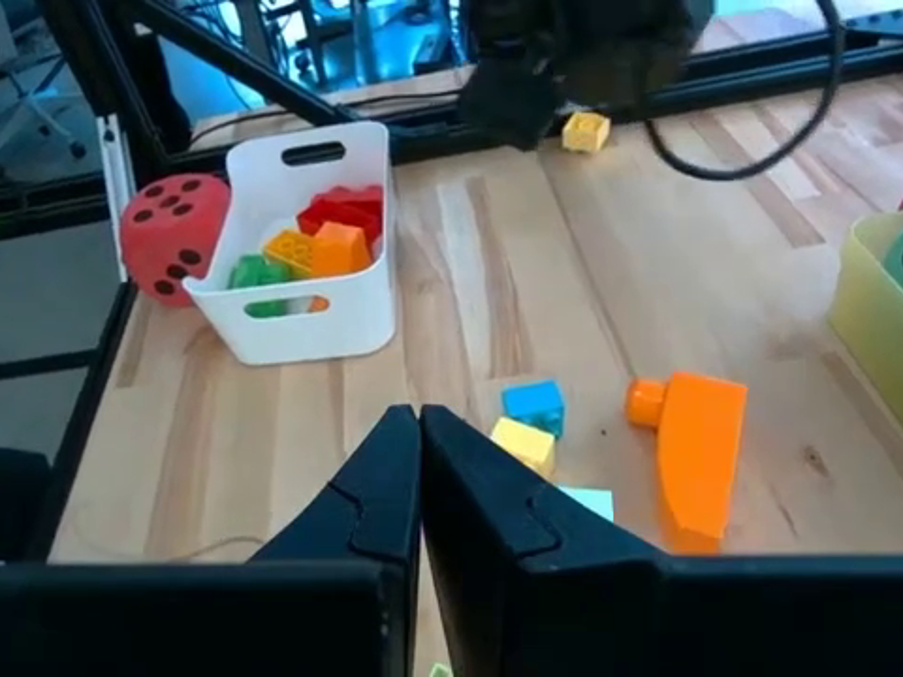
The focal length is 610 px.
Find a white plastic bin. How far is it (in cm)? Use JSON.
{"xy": [273, 188], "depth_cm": 54.4}
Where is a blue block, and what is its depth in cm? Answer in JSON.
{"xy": [533, 403], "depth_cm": 34.7}
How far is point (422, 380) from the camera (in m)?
0.41
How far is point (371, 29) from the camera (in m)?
2.56
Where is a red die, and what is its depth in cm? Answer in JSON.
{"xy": [174, 217], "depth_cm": 46.2}
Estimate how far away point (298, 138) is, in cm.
52.2
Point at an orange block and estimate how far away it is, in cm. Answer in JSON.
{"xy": [693, 407], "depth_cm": 32.5}
